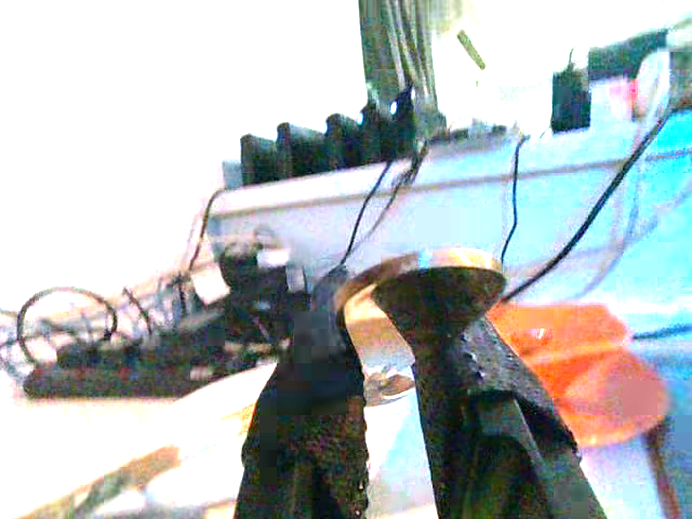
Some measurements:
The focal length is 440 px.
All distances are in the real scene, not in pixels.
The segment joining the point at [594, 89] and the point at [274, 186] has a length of four hundred fifty-eight millimetres.
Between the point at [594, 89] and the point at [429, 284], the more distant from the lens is the point at [594, 89].
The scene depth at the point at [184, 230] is seven hundred thirty-nine millimetres.
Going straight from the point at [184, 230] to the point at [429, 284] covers seven hundred thirty-two millimetres.
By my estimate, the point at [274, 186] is six hundred ninety-seven millimetres from the camera.
